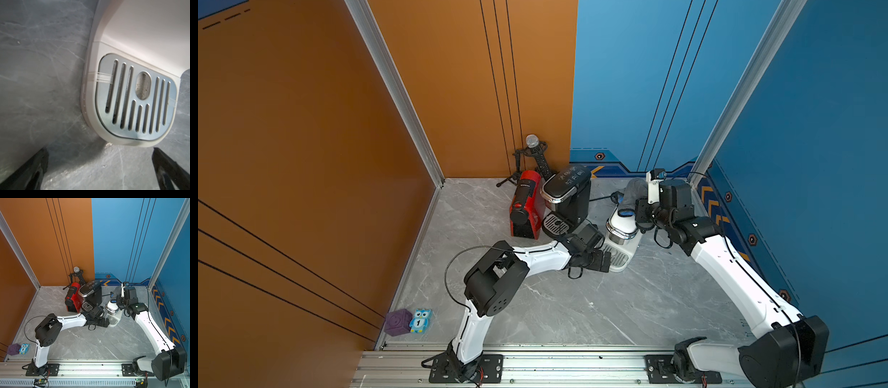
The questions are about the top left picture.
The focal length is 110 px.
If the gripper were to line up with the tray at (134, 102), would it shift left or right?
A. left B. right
B
